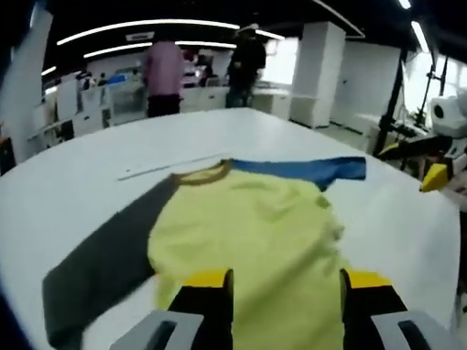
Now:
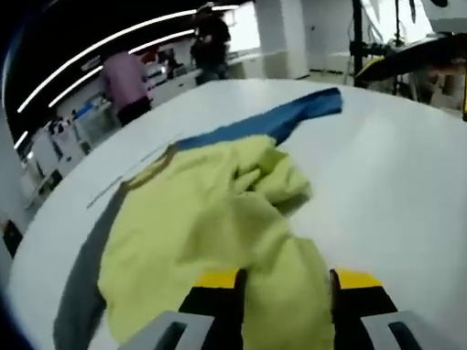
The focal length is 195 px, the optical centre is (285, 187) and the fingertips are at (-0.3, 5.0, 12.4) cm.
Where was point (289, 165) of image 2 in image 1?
[332, 212]
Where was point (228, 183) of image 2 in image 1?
[290, 213]
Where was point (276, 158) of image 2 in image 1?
[324, 205]
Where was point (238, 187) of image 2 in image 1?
[299, 219]
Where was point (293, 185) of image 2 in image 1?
[337, 227]
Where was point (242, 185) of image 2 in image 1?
[302, 218]
